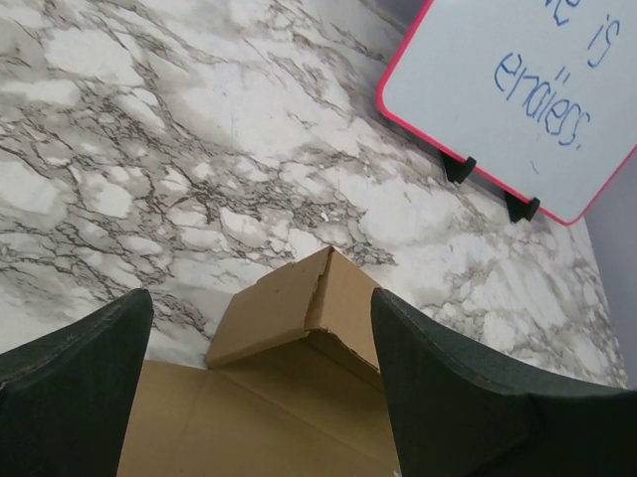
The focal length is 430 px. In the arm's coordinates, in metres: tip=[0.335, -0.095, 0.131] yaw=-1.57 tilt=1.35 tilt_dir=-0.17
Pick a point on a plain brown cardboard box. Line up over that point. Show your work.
Plain brown cardboard box: at (278, 414)
Where the gripper would land: (138, 348)
Offset right in the picture ≈ 0.095 m
Offset up in the picture ≈ -0.032 m
Picture right, in the arm's axes = (cos(yaw), sin(yaw)) = (cos(-1.57), sin(-1.57)) = (0.001, -1.000)
Picture up, in the arm's axes = (-sin(yaw), cos(yaw)) = (1.000, 0.001)
Move = offset right × picture right + offset up × picture up = 0.095 × (0.001, -1.000) + (-0.032) × (1.000, 0.001) = (-0.032, -0.095) m
Target = tip + move = (0.335, -0.095) + (-0.032, -0.095) = (0.303, -0.190) m
Distance to move = √((-0.032)² + (-0.095)²) = 0.100 m
Lined up before the move (within 0.02 m)? 0.100 ≥ 0.02, so no
